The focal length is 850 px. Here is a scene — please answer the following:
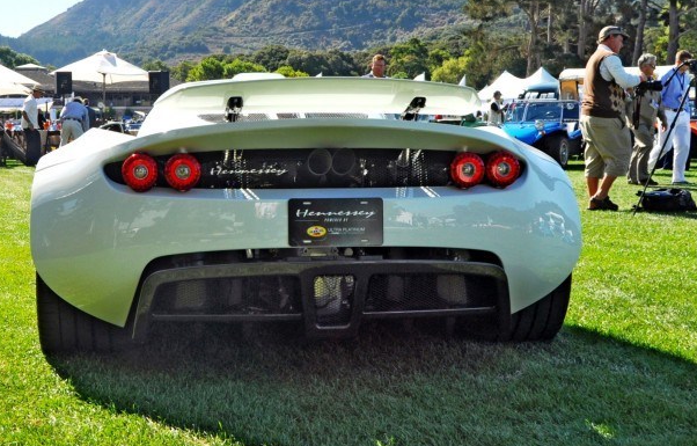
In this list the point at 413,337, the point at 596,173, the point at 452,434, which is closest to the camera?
the point at 452,434

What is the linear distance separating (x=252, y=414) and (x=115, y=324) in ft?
2.02

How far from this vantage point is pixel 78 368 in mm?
2962

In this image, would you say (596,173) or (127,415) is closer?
(127,415)

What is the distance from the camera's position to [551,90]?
32.2 metres

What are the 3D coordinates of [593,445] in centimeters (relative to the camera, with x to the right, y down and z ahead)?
(66, 60, 234)

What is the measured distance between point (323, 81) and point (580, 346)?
146cm

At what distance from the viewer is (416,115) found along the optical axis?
3.52 m

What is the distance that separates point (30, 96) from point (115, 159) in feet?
60.8

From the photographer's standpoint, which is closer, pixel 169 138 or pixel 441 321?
pixel 169 138

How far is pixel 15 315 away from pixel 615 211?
19.8 feet

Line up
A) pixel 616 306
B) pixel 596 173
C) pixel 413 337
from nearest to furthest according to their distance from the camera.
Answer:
pixel 413 337 < pixel 616 306 < pixel 596 173

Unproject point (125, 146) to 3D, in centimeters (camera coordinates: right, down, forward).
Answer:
(-71, -24, 267)

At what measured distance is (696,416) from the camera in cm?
258

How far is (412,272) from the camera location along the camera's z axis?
2.69m

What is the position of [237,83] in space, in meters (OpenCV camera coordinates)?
(-0.39, -0.49, 2.95)

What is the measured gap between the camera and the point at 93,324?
299 centimetres

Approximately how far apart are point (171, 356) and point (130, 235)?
2.32 ft

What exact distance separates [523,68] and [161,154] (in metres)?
67.2

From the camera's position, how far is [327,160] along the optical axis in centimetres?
274

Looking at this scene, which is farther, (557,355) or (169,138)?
(557,355)

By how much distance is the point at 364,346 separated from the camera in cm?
328

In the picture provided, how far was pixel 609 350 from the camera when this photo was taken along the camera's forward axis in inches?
131
